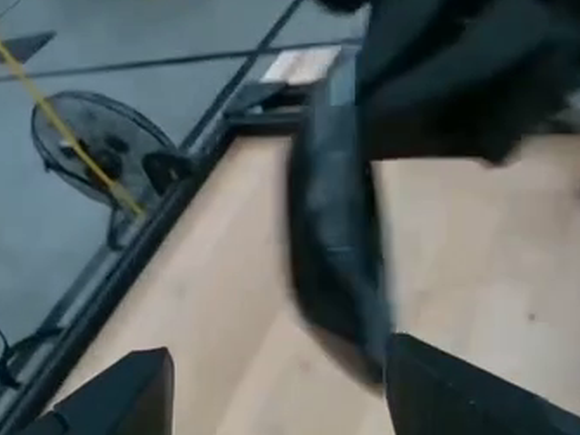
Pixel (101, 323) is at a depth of 48.4 cm.
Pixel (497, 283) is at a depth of 40.3 cm.
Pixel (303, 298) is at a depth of 15.1 cm.
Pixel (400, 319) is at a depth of 40.3 cm.
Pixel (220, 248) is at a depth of 51.3 cm.
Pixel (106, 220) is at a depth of 216.7 cm.
